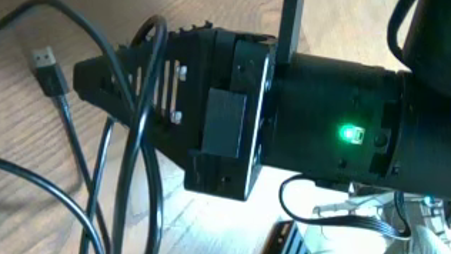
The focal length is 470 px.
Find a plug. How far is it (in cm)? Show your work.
Pixel: (49, 73)
Edges: (37, 50), (59, 96)
Size in pixels = √((59 − 37)² + (96 − 50)²) = 51 px
Physical size ≈ 3.3 cm
Distance = focal length × physical size / size in pixels = 470 × 3.3 / 51 = 30.4 cm
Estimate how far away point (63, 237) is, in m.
0.30
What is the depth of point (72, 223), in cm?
31.1
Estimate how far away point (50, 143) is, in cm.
30.7
